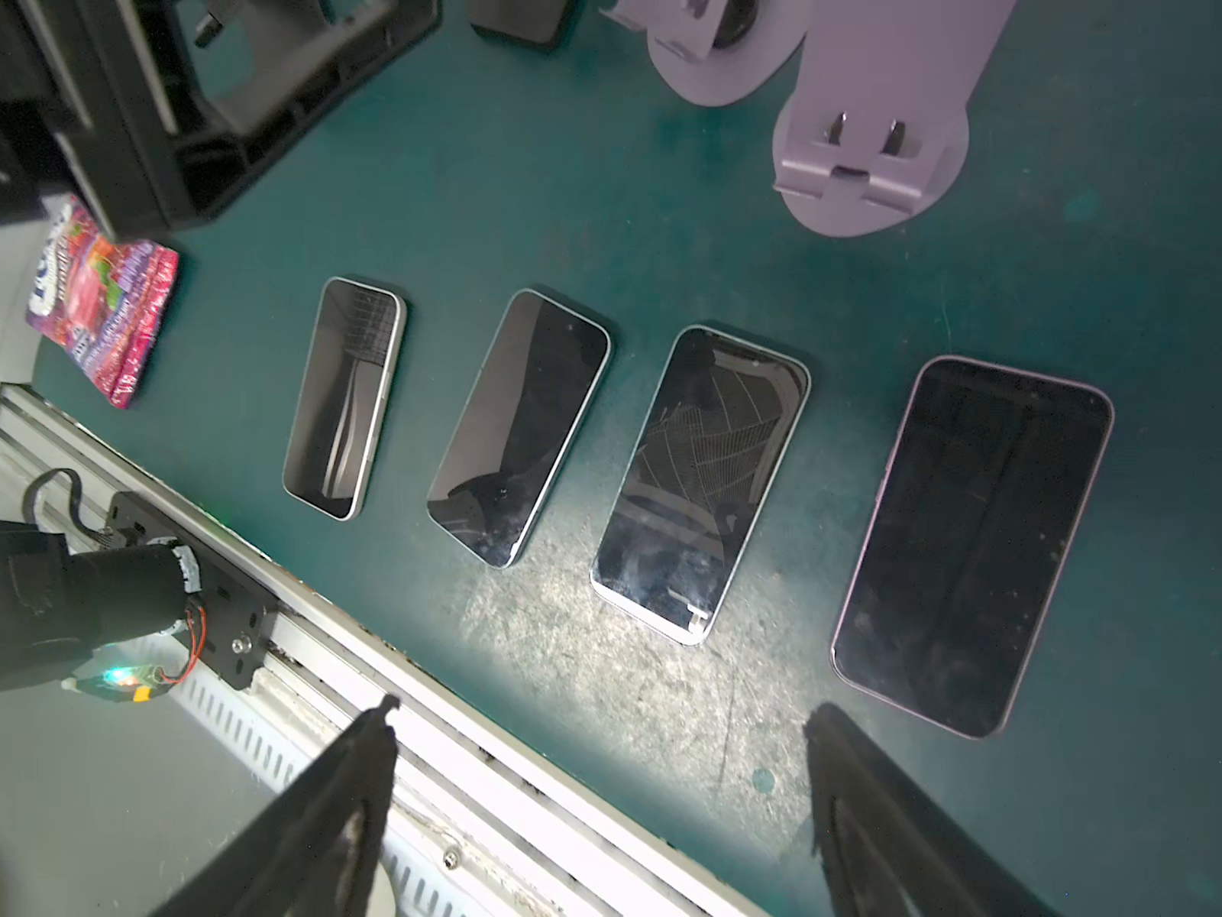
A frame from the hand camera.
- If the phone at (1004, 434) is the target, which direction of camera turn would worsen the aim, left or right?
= left
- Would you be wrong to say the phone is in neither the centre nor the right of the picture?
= yes
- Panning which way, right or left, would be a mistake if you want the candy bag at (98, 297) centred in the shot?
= right
